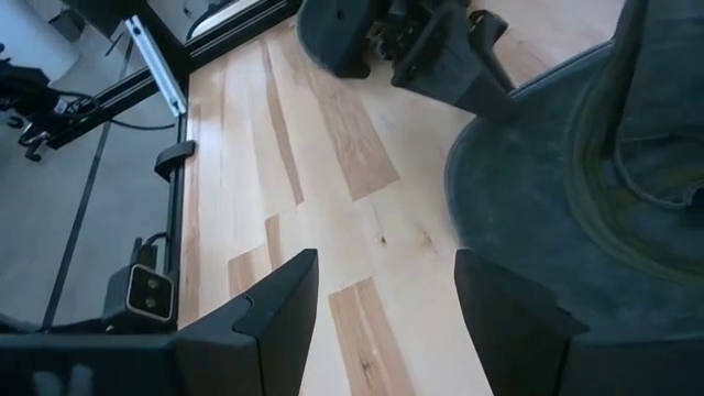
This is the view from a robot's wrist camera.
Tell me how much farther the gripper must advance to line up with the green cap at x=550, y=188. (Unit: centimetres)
12.1 cm
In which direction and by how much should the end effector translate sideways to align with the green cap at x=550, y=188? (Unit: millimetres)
116 mm to the right
